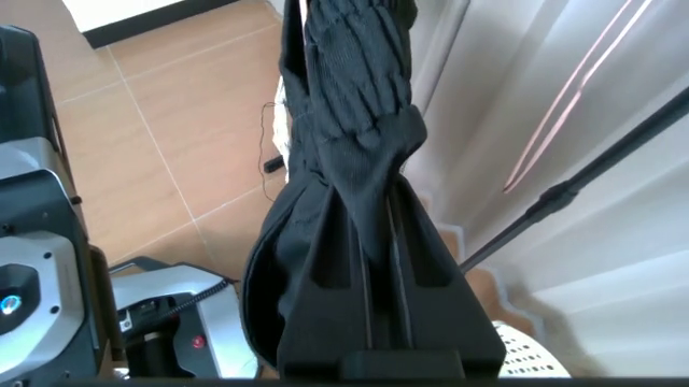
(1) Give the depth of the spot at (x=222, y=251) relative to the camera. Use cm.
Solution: Somewhere near 130.3 cm.
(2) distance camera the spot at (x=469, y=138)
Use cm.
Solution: Depth: 106.9 cm.
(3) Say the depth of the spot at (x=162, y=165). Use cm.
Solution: The depth is 143.9 cm.
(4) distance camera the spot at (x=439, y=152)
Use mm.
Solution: The depth is 1240 mm.
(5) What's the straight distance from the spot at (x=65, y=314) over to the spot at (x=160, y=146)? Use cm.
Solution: Best guess: 128.4 cm.
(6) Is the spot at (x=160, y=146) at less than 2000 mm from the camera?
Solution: Yes
